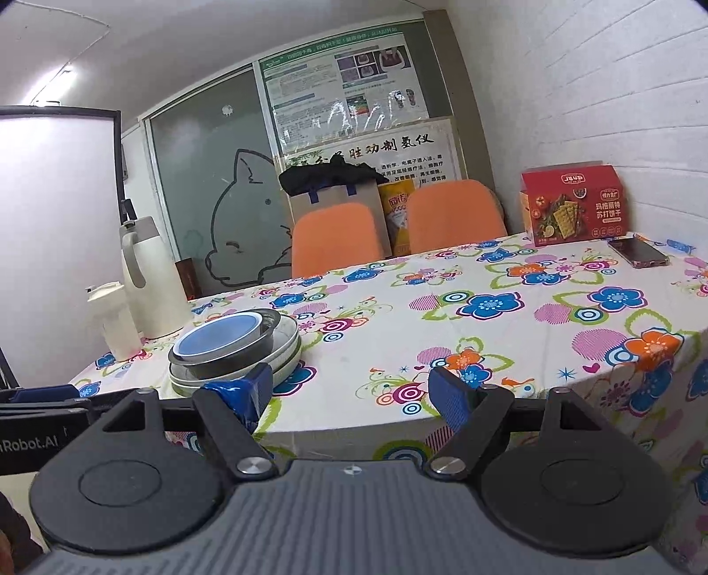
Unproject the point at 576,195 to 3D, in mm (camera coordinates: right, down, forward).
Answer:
(459, -194, 553)

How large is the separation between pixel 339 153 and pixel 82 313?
1400mm

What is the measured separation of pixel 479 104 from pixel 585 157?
3.057 feet

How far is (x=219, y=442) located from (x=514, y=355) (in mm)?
301

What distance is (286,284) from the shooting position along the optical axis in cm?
82.0

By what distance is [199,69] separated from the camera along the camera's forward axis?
4.651 ft

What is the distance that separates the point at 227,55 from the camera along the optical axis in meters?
1.377

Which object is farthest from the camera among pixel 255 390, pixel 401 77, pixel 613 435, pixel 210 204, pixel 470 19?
pixel 210 204

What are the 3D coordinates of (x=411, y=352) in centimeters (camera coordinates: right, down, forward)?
(6.3, 7.0, 35.9)

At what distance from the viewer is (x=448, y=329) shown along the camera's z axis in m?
0.387

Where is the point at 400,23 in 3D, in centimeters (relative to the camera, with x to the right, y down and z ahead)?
(24.5, -143.2, 133.8)

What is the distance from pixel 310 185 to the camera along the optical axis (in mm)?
1501

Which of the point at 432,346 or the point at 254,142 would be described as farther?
the point at 254,142

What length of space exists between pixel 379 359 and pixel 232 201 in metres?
1.740

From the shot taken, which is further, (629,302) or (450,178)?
(450,178)

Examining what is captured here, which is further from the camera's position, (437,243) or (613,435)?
(437,243)

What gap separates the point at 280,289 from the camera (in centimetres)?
77.7

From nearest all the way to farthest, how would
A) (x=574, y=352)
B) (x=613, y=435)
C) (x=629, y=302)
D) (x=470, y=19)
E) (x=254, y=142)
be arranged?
(x=613, y=435)
(x=574, y=352)
(x=629, y=302)
(x=470, y=19)
(x=254, y=142)

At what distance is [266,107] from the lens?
158.4 centimetres

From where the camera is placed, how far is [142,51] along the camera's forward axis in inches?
41.21

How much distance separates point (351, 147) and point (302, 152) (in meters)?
0.263

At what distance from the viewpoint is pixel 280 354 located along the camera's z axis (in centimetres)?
34.7

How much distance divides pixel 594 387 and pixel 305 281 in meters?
0.683
